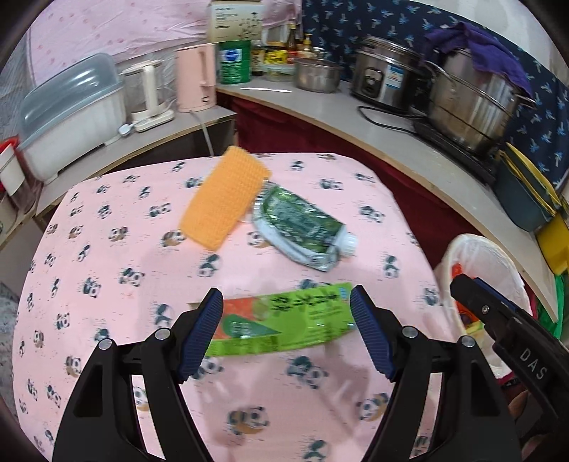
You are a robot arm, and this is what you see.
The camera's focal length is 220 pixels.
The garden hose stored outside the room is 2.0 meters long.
Operator: If you stretched a string from the rice cooker @ (388,78) straight to the orange sponge @ (222,198), how long would it be?
Robot: about 66.0 centimeters
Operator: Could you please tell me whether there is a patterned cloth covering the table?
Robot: Yes, there is.
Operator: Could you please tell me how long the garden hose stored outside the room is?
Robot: The garden hose is 2.0 meters long.
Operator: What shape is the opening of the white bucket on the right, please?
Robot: It is round.
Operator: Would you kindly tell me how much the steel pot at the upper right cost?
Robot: Sorry, I can't tell from a photo.
